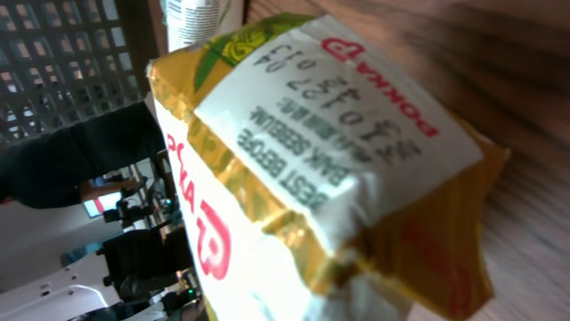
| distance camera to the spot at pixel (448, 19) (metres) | 0.101 |
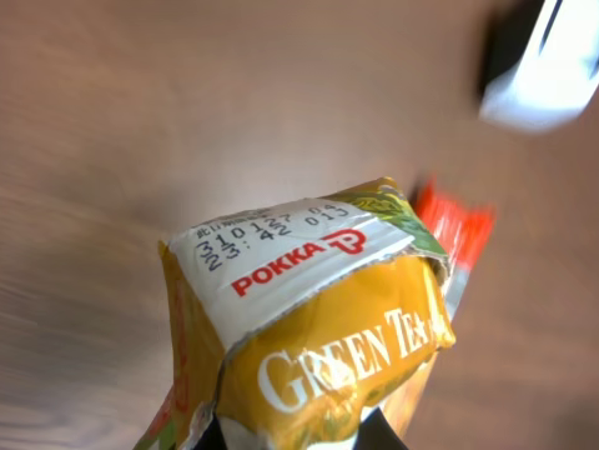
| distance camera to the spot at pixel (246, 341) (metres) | 0.061 |
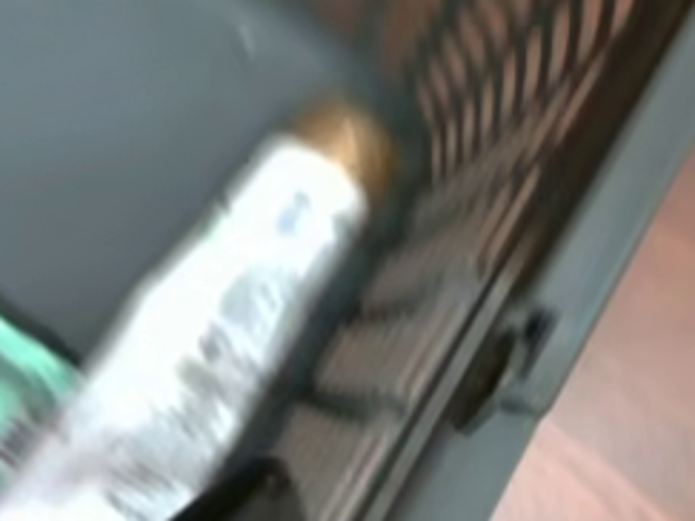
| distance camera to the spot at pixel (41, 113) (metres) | 0.439 |
